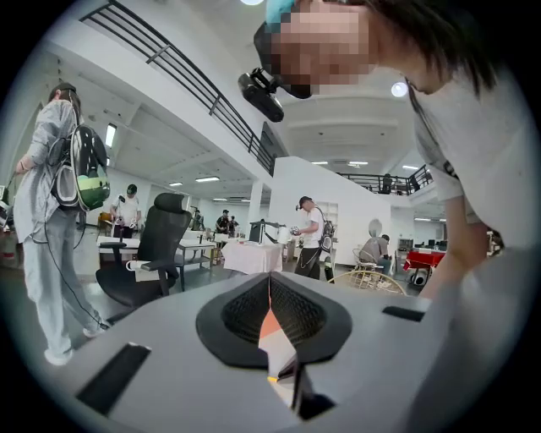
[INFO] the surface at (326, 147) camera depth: 5781 mm
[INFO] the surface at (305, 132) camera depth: 5189 mm
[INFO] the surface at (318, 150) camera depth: 6101 mm
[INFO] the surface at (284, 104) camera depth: 3987 mm
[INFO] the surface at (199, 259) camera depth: 2230 mm
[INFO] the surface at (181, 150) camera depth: 2629 mm
